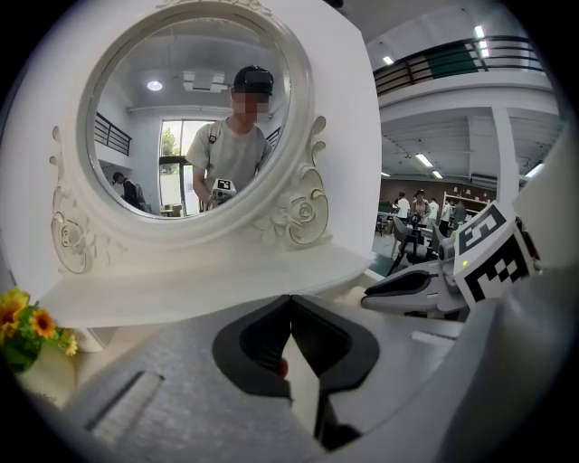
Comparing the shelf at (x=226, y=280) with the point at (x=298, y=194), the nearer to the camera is the shelf at (x=226, y=280).
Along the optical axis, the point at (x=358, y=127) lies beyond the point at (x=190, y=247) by 15.1 cm.
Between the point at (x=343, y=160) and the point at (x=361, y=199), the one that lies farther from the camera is the point at (x=361, y=199).
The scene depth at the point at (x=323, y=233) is 35.1 cm.
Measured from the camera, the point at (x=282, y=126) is 24.3 cm away.
